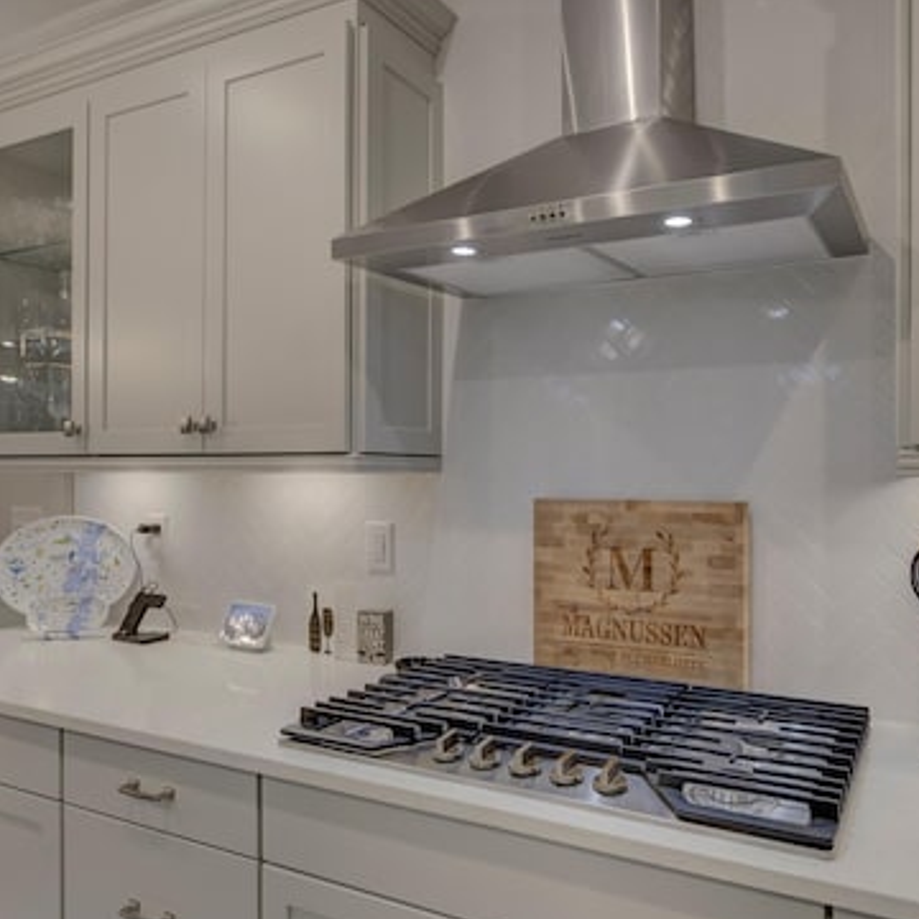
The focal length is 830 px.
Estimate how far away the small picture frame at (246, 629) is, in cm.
218.4
